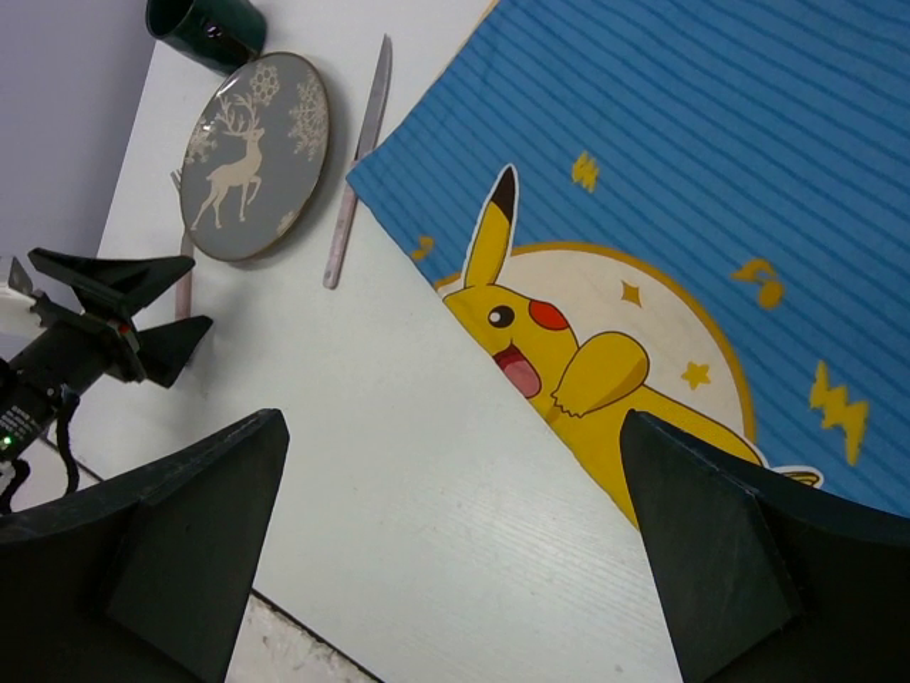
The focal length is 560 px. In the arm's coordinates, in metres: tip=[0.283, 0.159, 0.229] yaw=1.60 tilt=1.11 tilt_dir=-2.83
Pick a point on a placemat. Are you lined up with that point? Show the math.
Placemat: pixel (649, 192)
Going straight down, the gripper lands at: (640, 431)
Error right in the picture ~ 0.016 m
Error up in the picture ~ 0.151 m
Picture right, in the arm's axes = (cos(yaw), sin(yaw)) = (cos(1.60), sin(1.60)) = (-0.029, 1.000)
Picture up, in the arm's axes = (-sin(yaw), cos(yaw)) = (-1.000, -0.029)
Move = error right * picture right + error up * picture up = 0.016 * (-0.029, 1.000) + 0.151 * (-1.000, -0.029) = (-0.151, 0.012) m
Goal = tip + move = (0.283, 0.159) + (-0.151, 0.012) = (0.132, 0.171) m
Distance to move = sqrt((-0.151)**2 + 0.012**2) = 0.151 m
Lined up (within 0.02 m)? 0.151 >= 0.02, so no
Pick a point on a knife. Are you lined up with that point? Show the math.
Knife: pixel (367, 141)
Going straight down, the gripper lands at: (640, 431)
Error right in the picture ~ -0.216 m
Error up in the picture ~ 0.256 m
Picture right, in the arm's axes = (cos(yaw), sin(yaw)) = (cos(1.60), sin(1.60)) = (-0.029, 1.000)
Picture up, in the arm's axes = (-sin(yaw), cos(yaw)) = (-1.000, -0.029)
Move = error right * picture right + error up * picture up = -0.216 * (-0.029, 1.000) + 0.256 * (-1.000, -0.029) = (-0.250, -0.223) m
Goal = tip + move = (0.283, 0.159) + (-0.250, -0.223) = (0.033, -0.064) m
Distance to move = sqrt((-0.250)**2 + (-0.223)**2) = 0.335 m
Lined up (within 0.02 m)? 0.335 >= 0.02, so no
